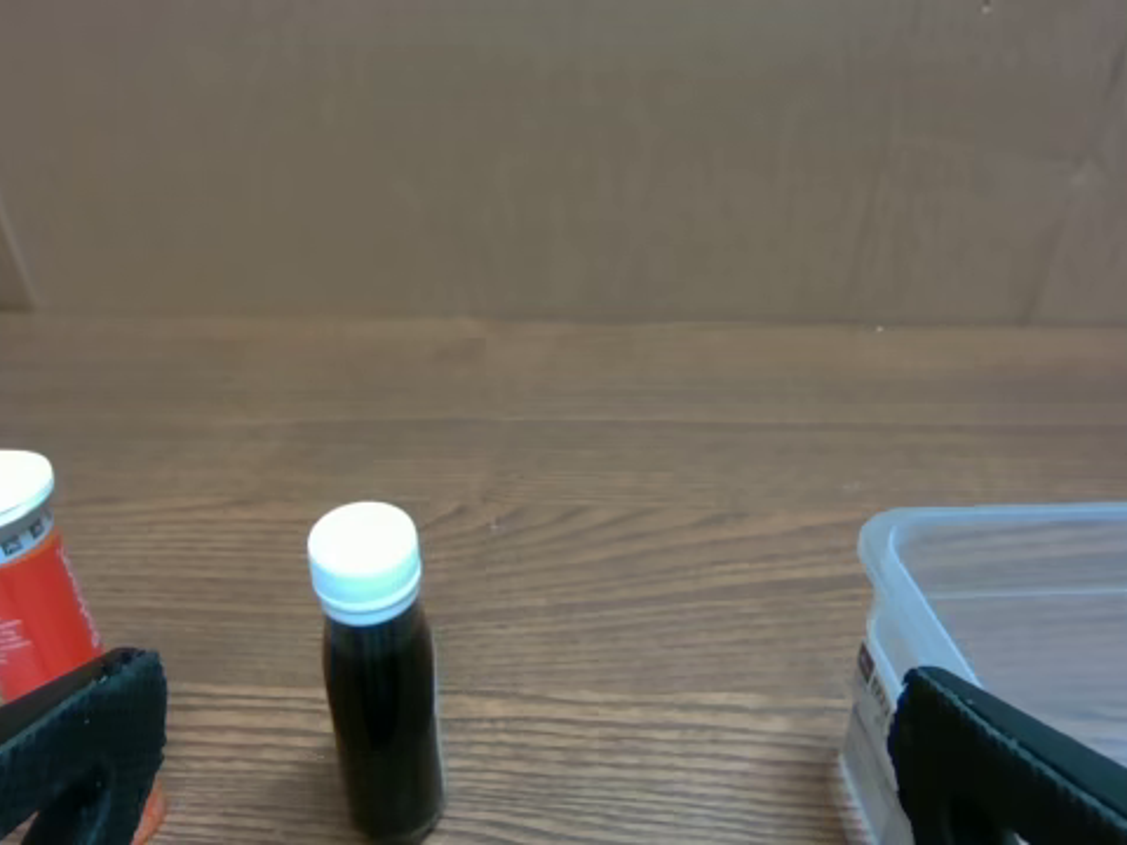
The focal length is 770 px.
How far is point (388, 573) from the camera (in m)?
0.20
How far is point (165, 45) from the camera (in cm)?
52.0
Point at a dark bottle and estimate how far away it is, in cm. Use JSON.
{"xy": [365, 538], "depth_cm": 20.7}
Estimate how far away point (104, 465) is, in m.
0.43
